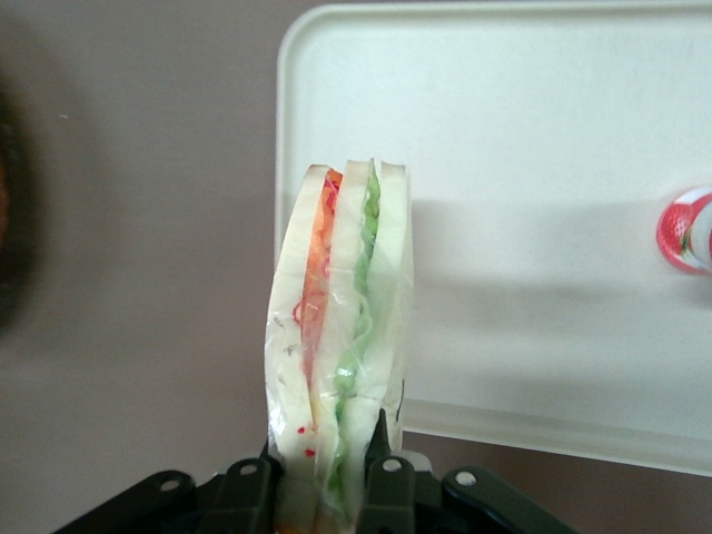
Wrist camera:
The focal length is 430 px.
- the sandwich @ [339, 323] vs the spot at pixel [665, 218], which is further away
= spot at pixel [665, 218]
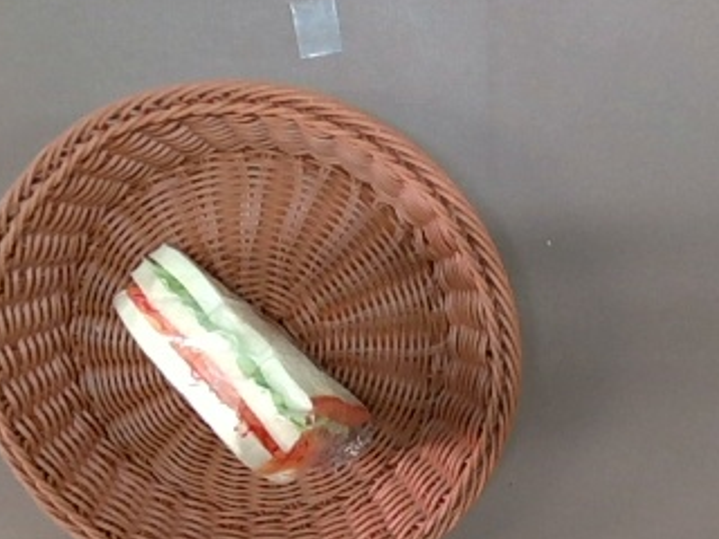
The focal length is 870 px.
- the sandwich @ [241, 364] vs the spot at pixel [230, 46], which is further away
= spot at pixel [230, 46]
